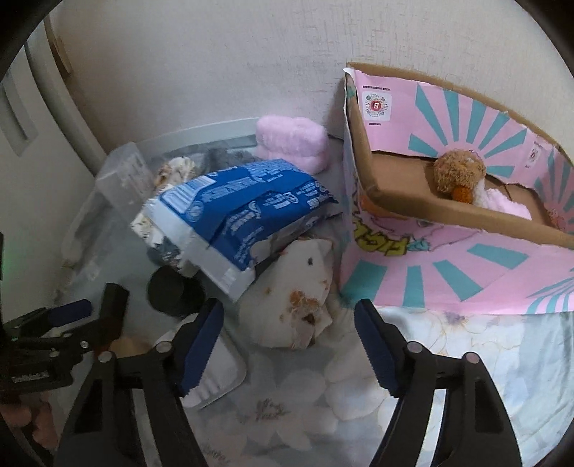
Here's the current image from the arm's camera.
Is it more than 30 cm from the camera to point 291,56? Reply YES or NO.
=> NO
Please report the distance between the lens and point 229,313. Answer in a sentence.
=> Point 229,313 appears at a camera distance of 15.5 cm.
Which is nearer in depth, point 289,375 or point 168,144? Answer in a sentence.
=> Of point 289,375 and point 168,144, the lower depth value goes to point 289,375.
Point 180,354 nearer to the lens than point 196,306? Reply YES or NO.
=> YES
In this picture, how far from the camera is point 213,328? Answer in a sentence.
=> The picture puts point 213,328 at a depth of 9.6 cm.
